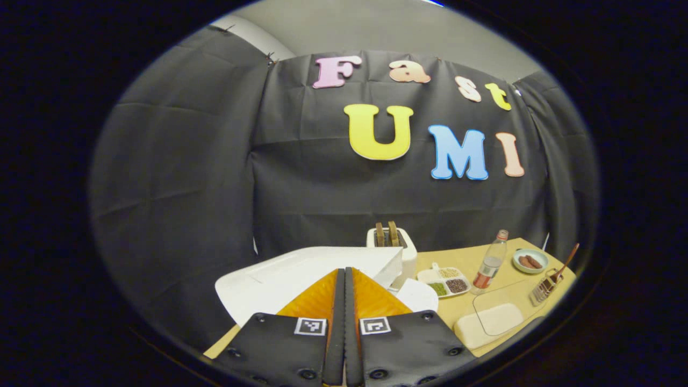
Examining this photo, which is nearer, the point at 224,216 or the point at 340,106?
the point at 224,216

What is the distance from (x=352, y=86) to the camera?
2.543 feet

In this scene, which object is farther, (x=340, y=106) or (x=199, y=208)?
(x=340, y=106)

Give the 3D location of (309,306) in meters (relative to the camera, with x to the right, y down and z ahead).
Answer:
(-0.022, 0.080, 0.086)

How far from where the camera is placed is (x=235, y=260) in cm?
68.9

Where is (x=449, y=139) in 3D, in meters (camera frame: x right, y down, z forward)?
(0.527, -0.321, 0.705)

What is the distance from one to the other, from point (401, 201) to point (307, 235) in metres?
0.50

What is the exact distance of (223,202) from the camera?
669 millimetres

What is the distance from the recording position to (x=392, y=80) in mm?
732

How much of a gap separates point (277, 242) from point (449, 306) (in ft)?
2.79

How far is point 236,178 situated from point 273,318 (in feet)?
2.88

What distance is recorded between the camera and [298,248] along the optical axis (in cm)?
84.7

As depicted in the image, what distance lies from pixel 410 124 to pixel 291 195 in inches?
28.23

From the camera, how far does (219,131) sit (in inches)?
24.13

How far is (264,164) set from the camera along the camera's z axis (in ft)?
2.77

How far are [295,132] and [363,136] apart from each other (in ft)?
1.17

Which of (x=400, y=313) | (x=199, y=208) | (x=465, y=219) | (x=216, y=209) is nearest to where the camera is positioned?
(x=400, y=313)

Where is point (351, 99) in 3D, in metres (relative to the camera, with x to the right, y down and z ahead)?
(0.037, -0.577, 0.779)

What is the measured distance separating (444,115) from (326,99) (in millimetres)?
640

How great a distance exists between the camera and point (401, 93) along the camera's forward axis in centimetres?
72.7

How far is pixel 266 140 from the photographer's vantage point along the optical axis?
0.84 meters

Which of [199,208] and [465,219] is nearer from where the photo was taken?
[199,208]

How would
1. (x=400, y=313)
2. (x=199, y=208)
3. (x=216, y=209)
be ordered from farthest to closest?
1. (x=216, y=209)
2. (x=199, y=208)
3. (x=400, y=313)
